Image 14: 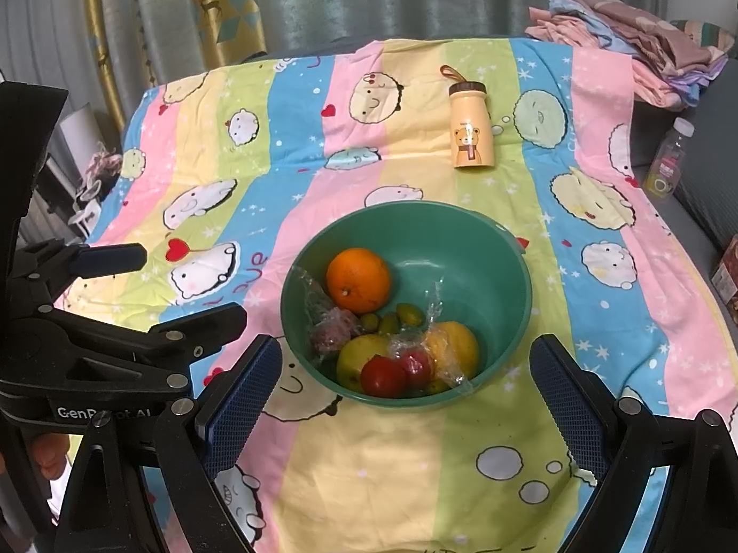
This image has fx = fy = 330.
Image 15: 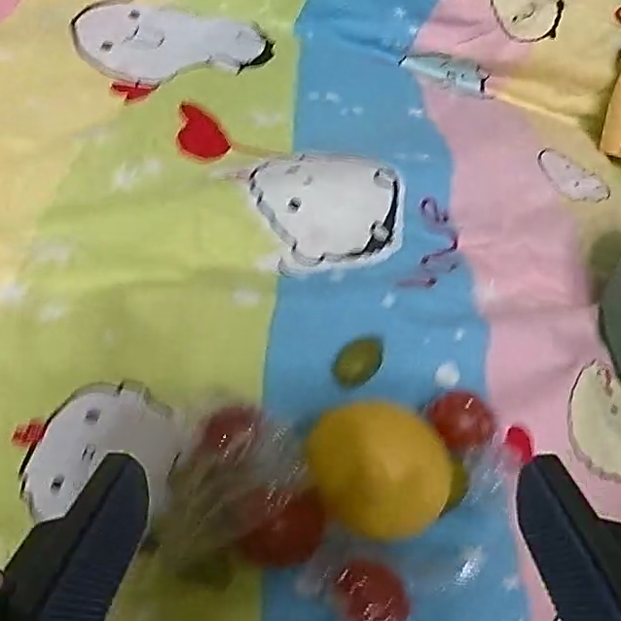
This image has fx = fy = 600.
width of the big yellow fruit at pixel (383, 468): 5.2 cm
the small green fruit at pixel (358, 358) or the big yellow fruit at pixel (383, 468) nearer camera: The big yellow fruit
